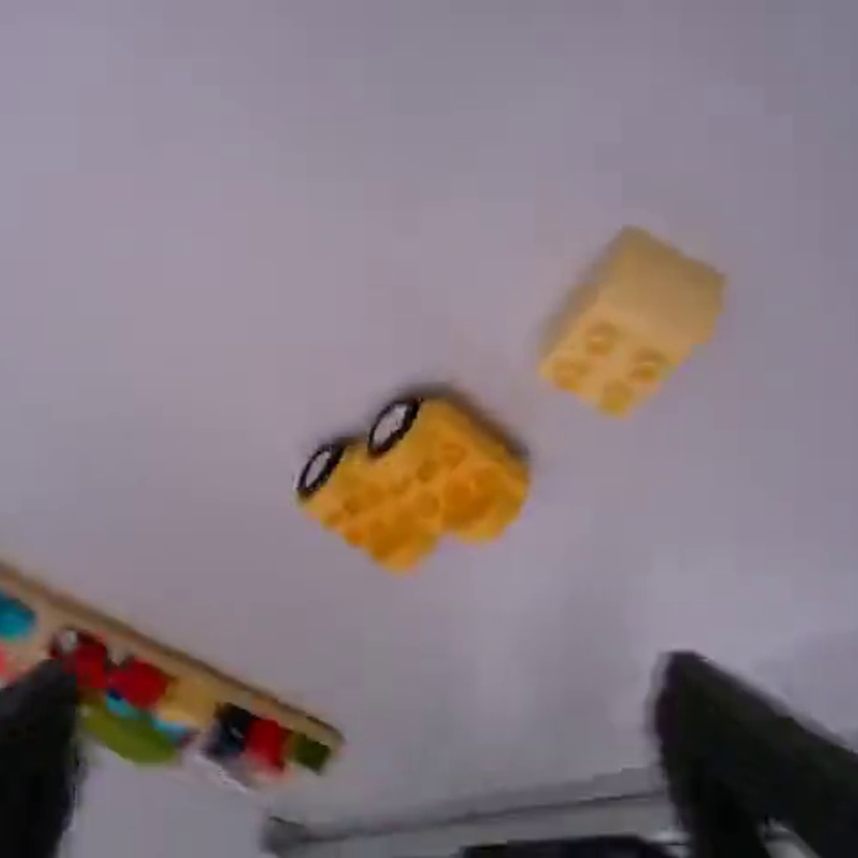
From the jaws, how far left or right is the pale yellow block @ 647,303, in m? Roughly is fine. right: 0.07 m
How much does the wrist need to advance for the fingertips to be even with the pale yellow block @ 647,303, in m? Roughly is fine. 0.12 m
